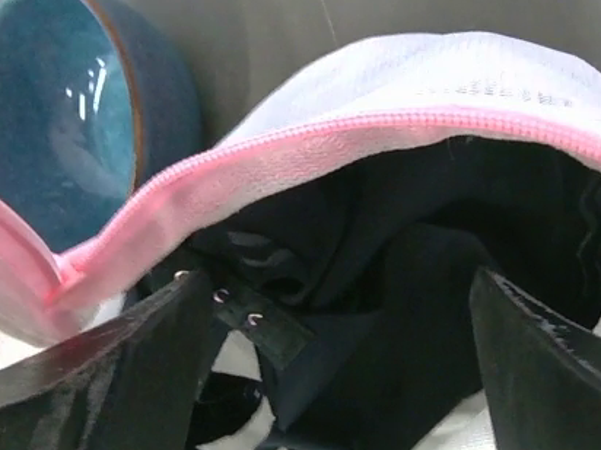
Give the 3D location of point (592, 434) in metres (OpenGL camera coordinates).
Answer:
(0.040, -0.029, -0.076)

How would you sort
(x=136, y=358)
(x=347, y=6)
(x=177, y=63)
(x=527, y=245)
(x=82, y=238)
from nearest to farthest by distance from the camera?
(x=136, y=358)
(x=527, y=245)
(x=347, y=6)
(x=177, y=63)
(x=82, y=238)

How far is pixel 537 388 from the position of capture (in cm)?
9.8

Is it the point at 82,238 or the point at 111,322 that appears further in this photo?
the point at 82,238

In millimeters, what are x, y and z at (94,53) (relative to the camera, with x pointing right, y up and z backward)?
(-110, 93, -314)

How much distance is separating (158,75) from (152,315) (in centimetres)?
16.8

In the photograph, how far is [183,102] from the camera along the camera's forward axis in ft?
0.876

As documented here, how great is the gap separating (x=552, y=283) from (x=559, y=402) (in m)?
0.106

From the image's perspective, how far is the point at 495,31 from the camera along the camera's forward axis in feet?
0.693

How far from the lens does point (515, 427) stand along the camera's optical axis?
11.1cm

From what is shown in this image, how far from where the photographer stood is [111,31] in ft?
0.786

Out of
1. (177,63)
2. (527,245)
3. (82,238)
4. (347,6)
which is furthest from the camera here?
(82,238)

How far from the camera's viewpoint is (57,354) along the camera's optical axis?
9.4cm

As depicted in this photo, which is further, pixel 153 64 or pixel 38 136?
pixel 38 136

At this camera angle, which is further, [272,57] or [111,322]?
[272,57]

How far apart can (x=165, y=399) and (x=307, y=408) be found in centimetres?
8.5

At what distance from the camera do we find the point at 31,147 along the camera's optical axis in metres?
0.332

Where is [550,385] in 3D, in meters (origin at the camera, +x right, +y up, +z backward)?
(0.041, -0.027, -0.092)

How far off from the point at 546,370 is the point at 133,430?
71 mm

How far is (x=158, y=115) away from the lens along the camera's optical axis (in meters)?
0.249

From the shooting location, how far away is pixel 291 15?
0.866 feet

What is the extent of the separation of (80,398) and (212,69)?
24.0 cm

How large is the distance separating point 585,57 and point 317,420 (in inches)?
6.22
